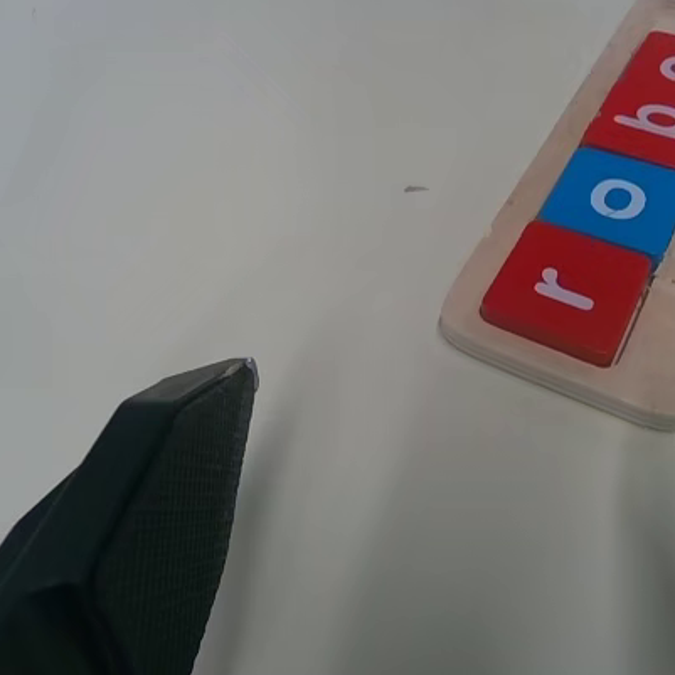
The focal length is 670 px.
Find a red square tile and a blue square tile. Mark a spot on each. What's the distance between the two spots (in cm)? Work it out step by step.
Red square tile: pixel (566, 292), depth ≈ 15.1 cm
Blue square tile: pixel (618, 199), depth ≈ 17.0 cm
Offset in the image plane ≈ 3.0 cm
Depth offset = 17.0 - 15.1 = 1.9 cm
Total distance = √(offset in the image plane² + depth offset²) = √(3.0² + 1.9²) = 3.6 cm
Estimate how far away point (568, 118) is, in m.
0.202
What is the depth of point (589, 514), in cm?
13.5
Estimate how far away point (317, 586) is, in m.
0.128
